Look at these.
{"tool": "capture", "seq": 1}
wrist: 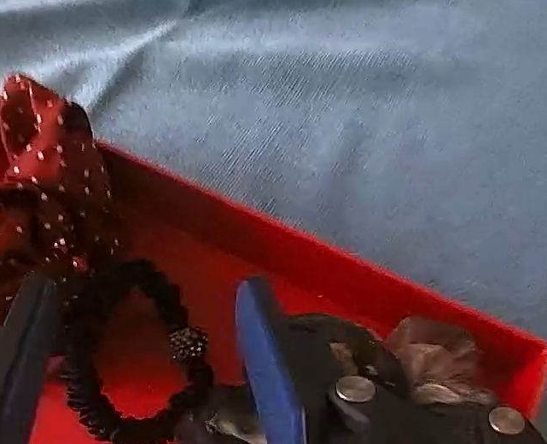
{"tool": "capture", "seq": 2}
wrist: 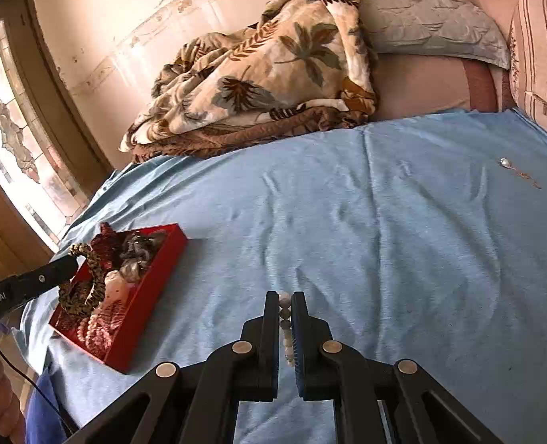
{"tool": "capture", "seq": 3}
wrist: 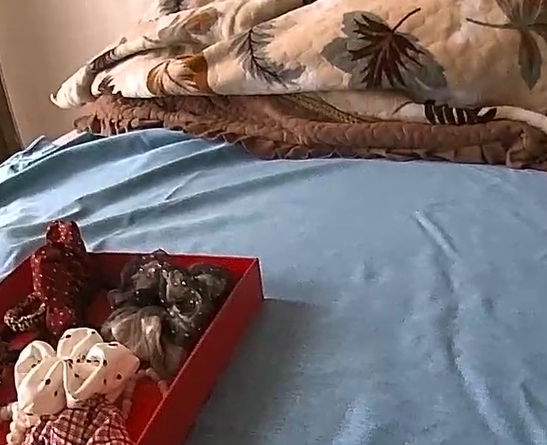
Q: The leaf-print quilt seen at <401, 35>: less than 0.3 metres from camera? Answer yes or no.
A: No.
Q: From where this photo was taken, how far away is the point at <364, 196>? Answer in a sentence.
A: The point at <364, 196> has a depth from the camera of 0.521 metres.
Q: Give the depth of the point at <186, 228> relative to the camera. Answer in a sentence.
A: Along the camera's viewing axis, the point at <186, 228> is 0.510 metres out.
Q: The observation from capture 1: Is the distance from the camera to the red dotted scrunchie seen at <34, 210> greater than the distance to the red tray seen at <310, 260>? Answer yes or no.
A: No.
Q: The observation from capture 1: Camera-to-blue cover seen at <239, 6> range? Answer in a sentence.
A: Seen from the camera, the blue cover seen at <239, 6> lies at a depth of 0.261 metres.
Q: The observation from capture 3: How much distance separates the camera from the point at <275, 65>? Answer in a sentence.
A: The distance between the lens and the point at <275, 65> is 0.619 metres.
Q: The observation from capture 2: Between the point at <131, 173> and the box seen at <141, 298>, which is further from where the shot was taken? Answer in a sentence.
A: Seen from the camera, of the box seen at <141, 298> and the point at <131, 173> the further one is the point at <131, 173>.
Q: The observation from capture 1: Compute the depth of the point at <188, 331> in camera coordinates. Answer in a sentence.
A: The point at <188, 331> appears at a camera distance of 0.170 metres.
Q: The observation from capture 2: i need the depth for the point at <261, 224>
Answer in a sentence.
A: The point at <261, 224> has a depth from the camera of 0.347 metres.
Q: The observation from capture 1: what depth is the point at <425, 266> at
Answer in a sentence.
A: From the lens, the point at <425, 266> is about 0.201 metres away.
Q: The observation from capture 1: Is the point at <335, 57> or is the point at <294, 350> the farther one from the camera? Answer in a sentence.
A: In terms of distance to the camera, between the point at <335, 57> and the point at <294, 350> the larger belongs to the point at <335, 57>.
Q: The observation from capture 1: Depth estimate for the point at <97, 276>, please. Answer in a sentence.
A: Along the camera's viewing axis, the point at <97, 276> is 0.158 metres out.
